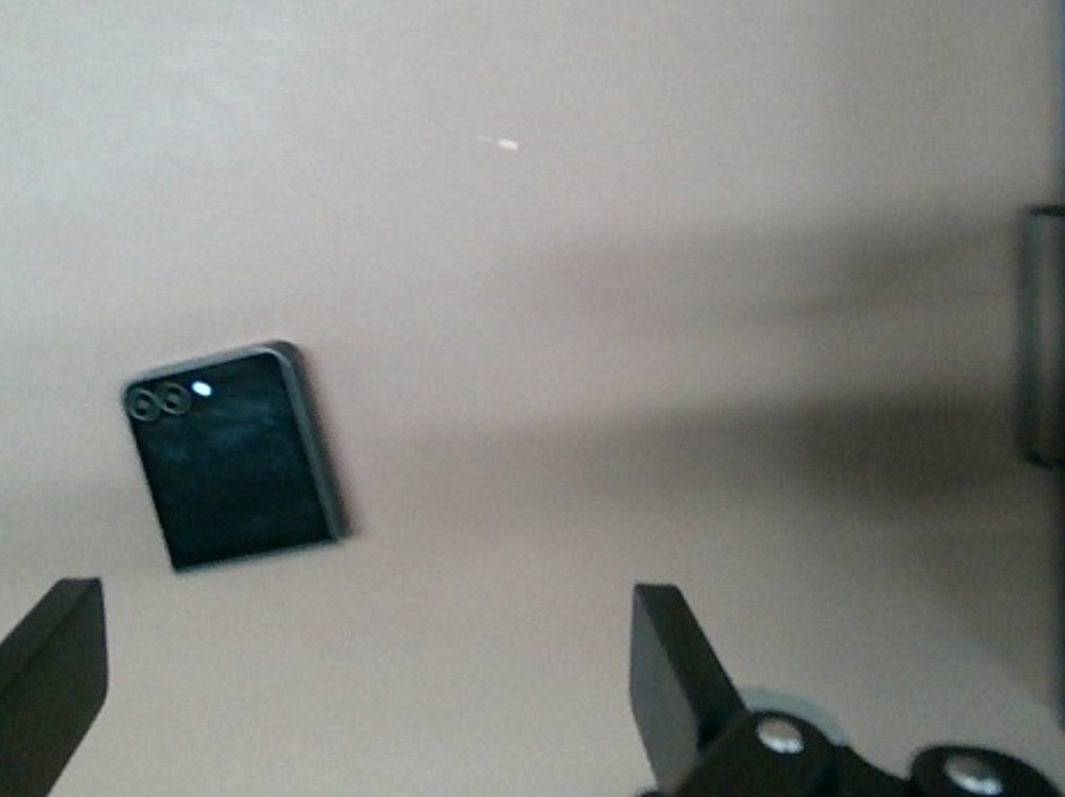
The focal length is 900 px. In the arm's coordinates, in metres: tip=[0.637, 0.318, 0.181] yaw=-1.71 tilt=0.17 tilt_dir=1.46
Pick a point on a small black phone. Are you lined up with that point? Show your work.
Small black phone: pixel (232, 449)
Going straight down, the gripper lands at: (483, 378)
Offset right in the picture ≈ -0.099 m
Offset up in the picture ≈ -0.029 m
Picture right, in the arm's axes = (cos(yaw), sin(yaw)) = (cos(-1.71), sin(-1.71)) = (-0.139, -0.990)
Picture up, in the arm's axes = (-sin(yaw), cos(yaw)) = (0.990, -0.139)
Move = offset right * picture right + offset up * picture up = -0.099 * (-0.139, -0.990) + (-0.029) * (0.990, -0.139) = (-0.015, 0.102) m
New position = tip + move = (0.637, 0.318) + (-0.015, 0.102) = (0.622, 0.420) m
Distance to move = sqrt((-0.015)^2 + 0.102^2) = 0.103 m
Lined up (within 0.02 m)? 0.103 >= 0.02, so no
